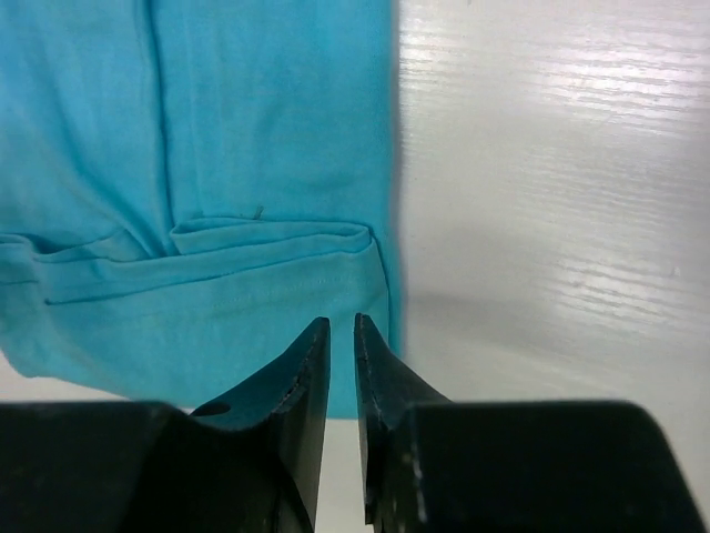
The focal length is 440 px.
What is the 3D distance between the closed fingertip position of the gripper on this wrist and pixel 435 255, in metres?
0.05

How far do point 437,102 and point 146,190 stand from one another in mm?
127

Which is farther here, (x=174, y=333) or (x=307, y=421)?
(x=174, y=333)

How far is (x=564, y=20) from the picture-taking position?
0.14 meters

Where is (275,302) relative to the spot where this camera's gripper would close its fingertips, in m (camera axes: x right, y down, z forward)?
(-0.029, -0.005, 0.037)

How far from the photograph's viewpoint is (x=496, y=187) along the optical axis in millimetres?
158

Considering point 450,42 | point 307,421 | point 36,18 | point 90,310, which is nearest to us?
point 307,421

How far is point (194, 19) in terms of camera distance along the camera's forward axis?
161 millimetres

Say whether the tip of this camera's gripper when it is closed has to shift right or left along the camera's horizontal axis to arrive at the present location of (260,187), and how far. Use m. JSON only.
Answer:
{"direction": "left", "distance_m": 0.034}

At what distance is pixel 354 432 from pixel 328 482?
0.125ft

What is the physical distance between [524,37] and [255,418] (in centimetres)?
14.1

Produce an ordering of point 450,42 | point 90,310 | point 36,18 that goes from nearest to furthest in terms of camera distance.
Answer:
point 450,42 < point 36,18 < point 90,310

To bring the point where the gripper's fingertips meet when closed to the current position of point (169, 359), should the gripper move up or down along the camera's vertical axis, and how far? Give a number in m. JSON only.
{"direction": "down", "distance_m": 0.023}

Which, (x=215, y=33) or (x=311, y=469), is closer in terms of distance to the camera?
(x=311, y=469)

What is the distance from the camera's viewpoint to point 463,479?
3.0cm

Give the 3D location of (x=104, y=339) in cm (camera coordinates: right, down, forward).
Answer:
(-12.3, 3.4, 21.2)

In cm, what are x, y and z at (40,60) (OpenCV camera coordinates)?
(-13.3, -8.8, 18.2)

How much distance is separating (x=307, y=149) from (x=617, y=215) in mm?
113

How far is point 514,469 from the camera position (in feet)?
0.10

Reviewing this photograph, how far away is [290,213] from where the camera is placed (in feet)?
0.58

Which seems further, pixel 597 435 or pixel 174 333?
pixel 174 333

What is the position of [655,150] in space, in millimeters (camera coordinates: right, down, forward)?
(97, -39, 140)

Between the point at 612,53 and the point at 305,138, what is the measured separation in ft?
0.34

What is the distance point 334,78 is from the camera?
0.508 feet

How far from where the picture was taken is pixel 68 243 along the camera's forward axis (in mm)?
211

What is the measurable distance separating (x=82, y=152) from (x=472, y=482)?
21.6 centimetres

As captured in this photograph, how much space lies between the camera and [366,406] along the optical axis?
7.7cm
